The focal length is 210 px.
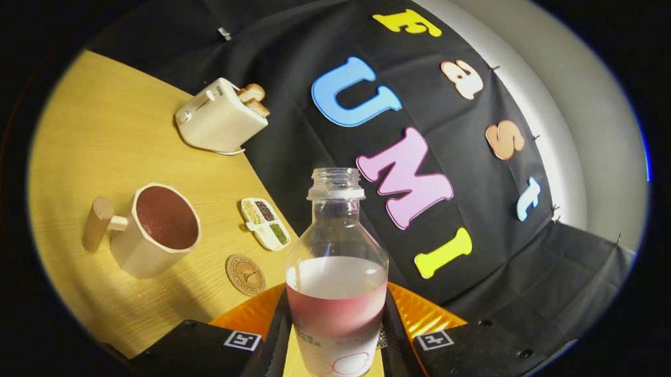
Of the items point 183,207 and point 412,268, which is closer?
point 183,207

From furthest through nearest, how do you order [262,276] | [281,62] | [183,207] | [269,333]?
[281,62] > [262,276] > [183,207] > [269,333]

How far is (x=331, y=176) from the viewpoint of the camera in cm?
10.8

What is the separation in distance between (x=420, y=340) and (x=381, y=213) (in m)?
0.722

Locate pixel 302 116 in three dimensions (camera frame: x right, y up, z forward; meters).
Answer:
(-0.124, 0.309, 0.744)

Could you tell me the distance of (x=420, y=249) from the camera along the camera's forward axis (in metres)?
0.782

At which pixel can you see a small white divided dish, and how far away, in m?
(265, 222), 0.449 m

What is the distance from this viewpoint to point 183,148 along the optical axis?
0.375 m

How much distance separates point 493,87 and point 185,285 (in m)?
1.364

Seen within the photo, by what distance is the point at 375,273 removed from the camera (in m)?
0.099

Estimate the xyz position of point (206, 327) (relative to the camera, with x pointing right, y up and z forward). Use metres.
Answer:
(-0.059, -0.071, 0.062)

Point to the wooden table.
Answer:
[109, 129]

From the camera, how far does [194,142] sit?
1.284 feet

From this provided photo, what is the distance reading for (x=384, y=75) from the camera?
73.7cm

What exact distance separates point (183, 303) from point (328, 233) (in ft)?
0.704

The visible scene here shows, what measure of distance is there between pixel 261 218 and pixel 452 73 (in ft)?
3.380

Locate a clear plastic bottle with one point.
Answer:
(336, 278)

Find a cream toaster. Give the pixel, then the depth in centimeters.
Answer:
(220, 116), 38.3 centimeters

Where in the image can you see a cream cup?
(157, 229)

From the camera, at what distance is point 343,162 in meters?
0.755

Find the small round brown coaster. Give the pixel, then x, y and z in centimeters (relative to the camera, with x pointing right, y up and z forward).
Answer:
(245,274), at (-14.1, -15.2, 28.6)

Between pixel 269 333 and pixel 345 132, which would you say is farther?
pixel 345 132

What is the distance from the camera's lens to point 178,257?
132 millimetres
